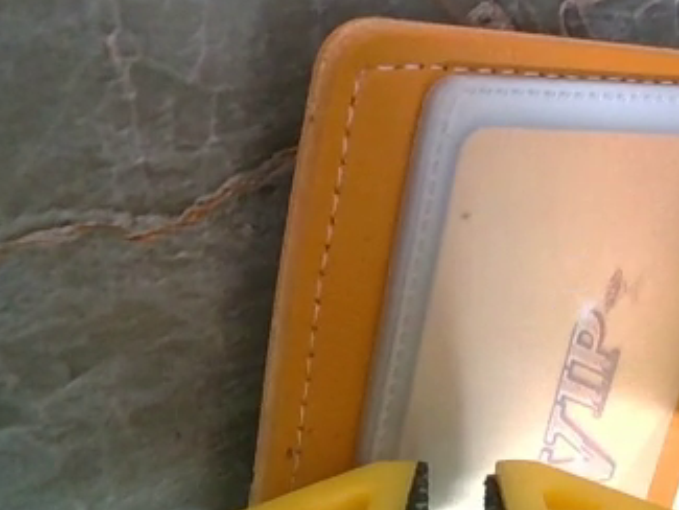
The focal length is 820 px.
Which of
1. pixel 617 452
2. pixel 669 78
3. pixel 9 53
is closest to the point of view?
pixel 9 53

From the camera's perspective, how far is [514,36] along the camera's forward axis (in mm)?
80

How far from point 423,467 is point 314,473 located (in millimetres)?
12

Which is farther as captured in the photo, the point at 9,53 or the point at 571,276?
the point at 571,276

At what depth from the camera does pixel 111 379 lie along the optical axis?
87 millimetres

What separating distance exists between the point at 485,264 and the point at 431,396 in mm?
16

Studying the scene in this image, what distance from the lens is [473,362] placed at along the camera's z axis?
0.092m

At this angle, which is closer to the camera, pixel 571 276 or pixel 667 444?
pixel 571 276

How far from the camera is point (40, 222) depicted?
0.252 ft

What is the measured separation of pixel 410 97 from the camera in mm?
76

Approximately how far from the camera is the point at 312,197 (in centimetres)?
7.8

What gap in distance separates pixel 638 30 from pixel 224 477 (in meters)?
0.072

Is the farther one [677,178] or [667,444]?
[667,444]

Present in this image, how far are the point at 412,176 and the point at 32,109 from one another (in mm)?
34

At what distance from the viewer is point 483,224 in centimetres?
8.5

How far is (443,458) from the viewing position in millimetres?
97

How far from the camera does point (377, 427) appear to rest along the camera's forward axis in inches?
3.56

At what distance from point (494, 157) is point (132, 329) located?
0.040 metres

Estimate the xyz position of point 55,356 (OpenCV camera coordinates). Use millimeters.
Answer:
(-27, 9, 83)

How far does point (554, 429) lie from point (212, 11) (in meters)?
0.066

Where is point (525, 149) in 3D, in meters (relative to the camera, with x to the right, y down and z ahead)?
(0.019, -0.011, 0.083)

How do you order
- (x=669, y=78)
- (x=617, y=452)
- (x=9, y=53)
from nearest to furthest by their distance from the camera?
(x=9, y=53)
(x=669, y=78)
(x=617, y=452)

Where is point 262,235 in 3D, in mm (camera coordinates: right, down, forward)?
(-8, -2, 87)
